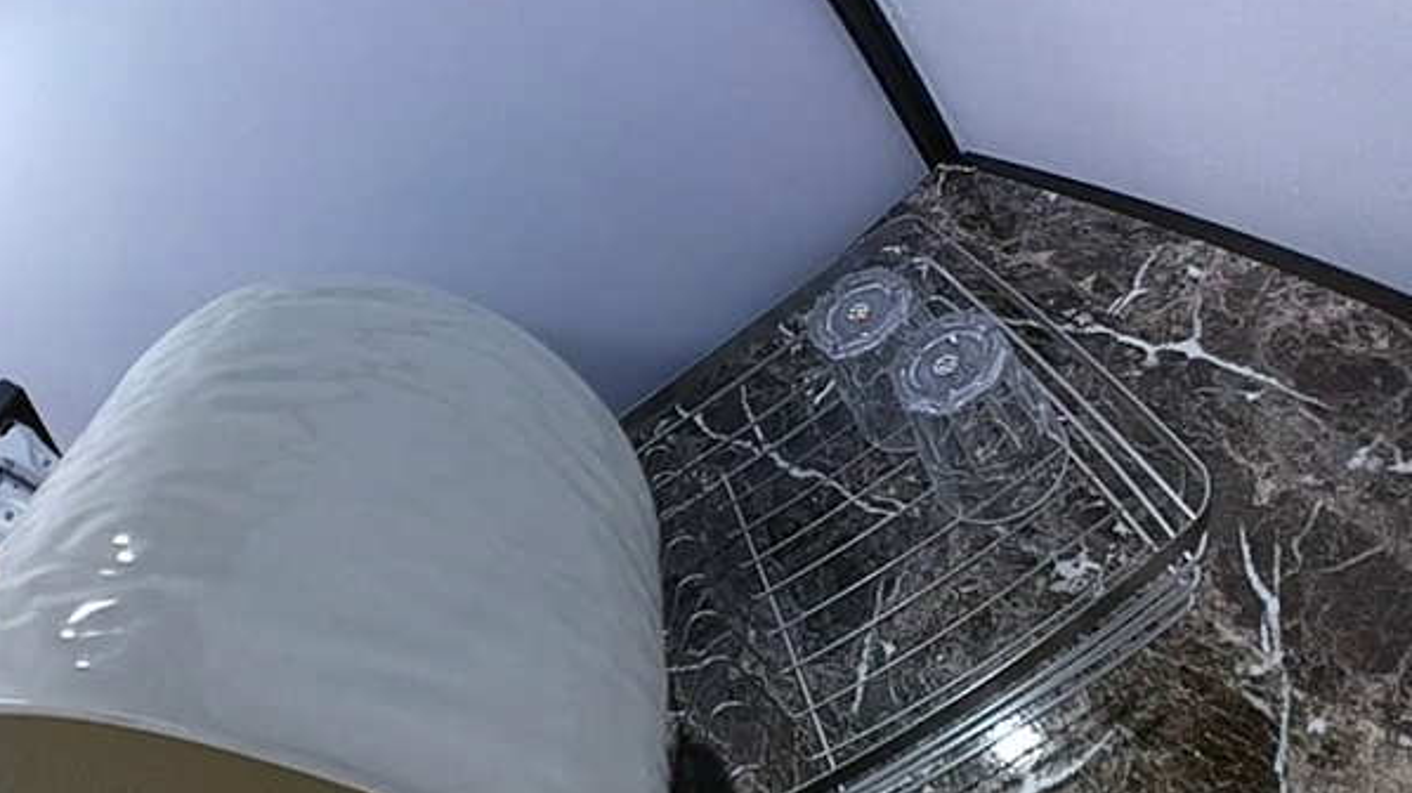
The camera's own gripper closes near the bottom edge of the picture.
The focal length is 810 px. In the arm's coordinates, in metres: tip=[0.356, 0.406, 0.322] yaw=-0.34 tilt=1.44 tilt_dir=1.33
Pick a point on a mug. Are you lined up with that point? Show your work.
Mug: at (329, 555)
Going straight down, the gripper lands at: (637, 777)
Offset right in the picture ≈ 0.005 m (as if seen from straight overhead; perspective puts the point's pixel left of the landing spot)
Offset up in the picture ≈ -0.003 m
Picture right, in the arm's axes = (cos(yaw), sin(yaw)) = (cos(-0.34), sin(-0.34)) = (0.943, -0.333)
Picture up, in the arm's axes = (-sin(yaw), cos(yaw)) = (0.333, 0.943)
Move = offset right × picture right + offset up × picture up = 0.005 × (0.943, -0.333) + (-0.003) × (0.333, 0.943) = (0.004, -0.004) m
Target = tip + move = (0.356, 0.406) + (0.004, -0.004) = (0.360, 0.402) m
Distance to move = √(0.004² + (-0.004)²) = 0.006 m
Lined up (within 0.02 m)? 0.006 < 0.02, so yes
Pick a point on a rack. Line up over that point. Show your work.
Rack: at (846, 579)
Going straight down, the gripper lands at: (637, 777)
Offset right in the picture ≈ -0.056 m (as if seen from straight overhead; perspective puts the point's pixel right of the landing spot)
Offset up in the picture ≈ 0.269 m
Picture right, in the arm's axes = (cos(yaw), sin(yaw)) = (cos(-0.34), sin(-0.34)) = (0.943, -0.333)
Picture up, in the arm's axes = (-sin(yaw), cos(yaw)) = (0.333, 0.943)
Move = offset right × picture right + offset up × picture up = -0.056 × (0.943, -0.333) + 0.269 × (0.333, 0.943) = (0.037, 0.272) m
Target = tip + move = (0.356, 0.406) + (0.037, 0.272) = (0.393, 0.678) m
Distance to move = √(0.037² + 0.272²) = 0.275 m
Lined up already (within 0.02 m)? 0.275 ≥ 0.02, so no
